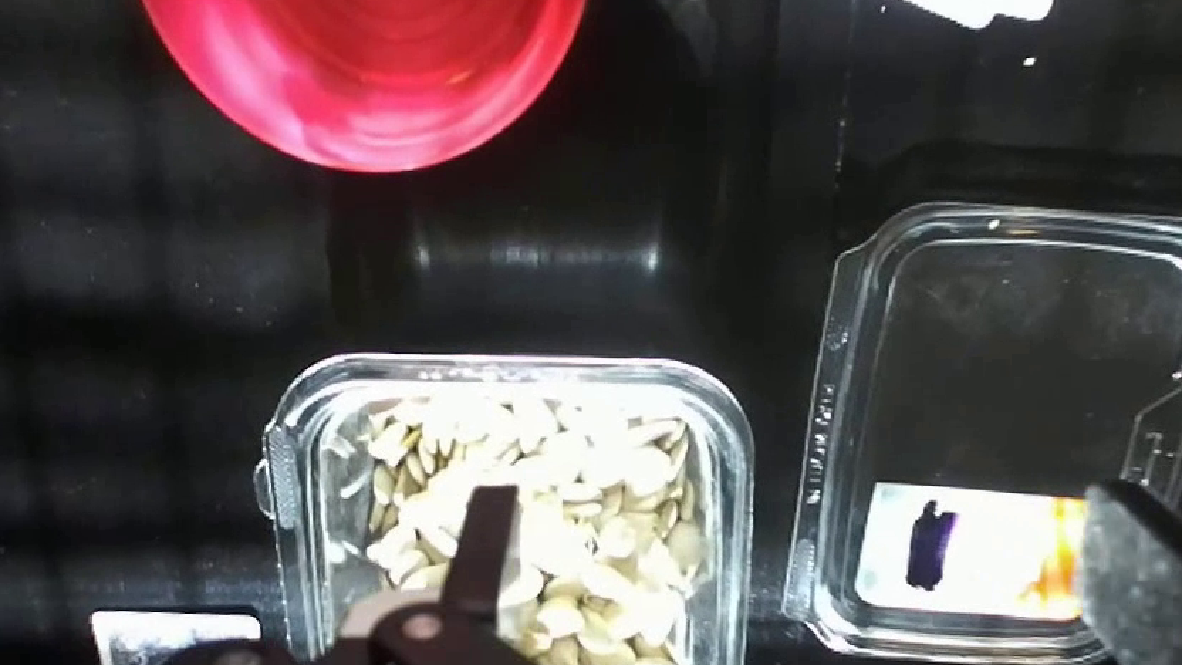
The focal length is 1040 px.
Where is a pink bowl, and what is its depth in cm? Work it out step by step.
Position in the image: (378, 17)
Opposite edges: (152, 24), (580, 24)
Size in the image = 580 − 152 = 428 px
Actual size ≈ 12.1 cm
Distance from the camera = focal length × actual size / size in the image = 1040 × 12.1 / 428 = 29.4 cm
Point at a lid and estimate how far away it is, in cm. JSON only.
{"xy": [1025, 345], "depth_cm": 36.0}
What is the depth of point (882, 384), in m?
0.367
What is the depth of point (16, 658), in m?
0.426
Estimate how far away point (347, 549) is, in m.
0.353
